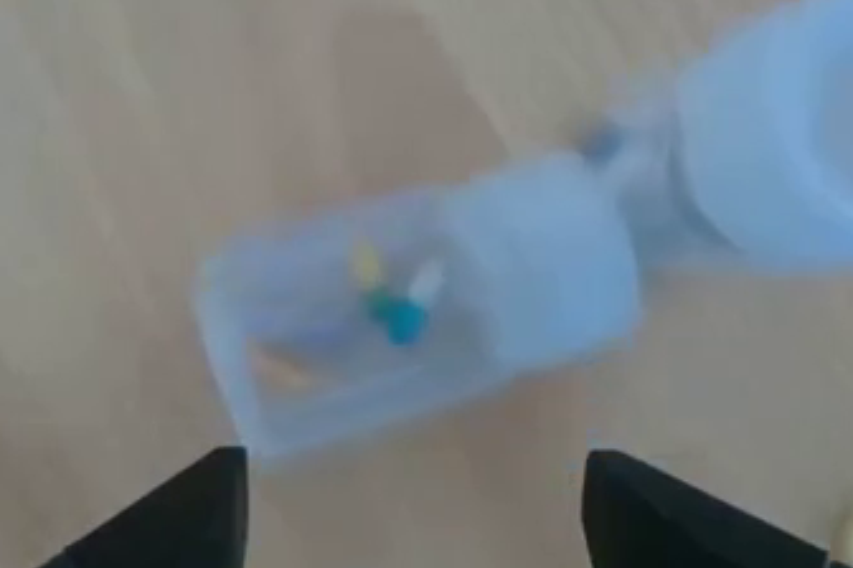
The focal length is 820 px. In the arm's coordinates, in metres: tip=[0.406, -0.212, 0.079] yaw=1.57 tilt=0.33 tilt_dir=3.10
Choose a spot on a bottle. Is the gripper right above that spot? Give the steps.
Bottle: at (831, 153)
Where the gripper would land: (389, 438)
Offset right in the image: about 0.045 m
Offset up in the image: about 0.041 m
Image right, in the arm's axes = (cos(yaw), sin(yaw)) = (cos(1.57), sin(1.57)) = (0.001, 1.000)
Image up, in the arm's axes = (-sin(yaw), cos(yaw)) = (-1.000, 0.001)
Move = offset right * image right + offset up * image up = 0.045 * (0.001, 1.000) + 0.041 * (-1.000, 0.001) = (-0.041, 0.045) m
Goal = tip + move = (0.406, -0.212) + (-0.041, 0.045) = (0.365, -0.167) m
Distance to move = sqrt((-0.041)^2 + 0.045^2) = 0.061 m
Lined up (within 0.02 m)? 0.061 >= 0.02, so no
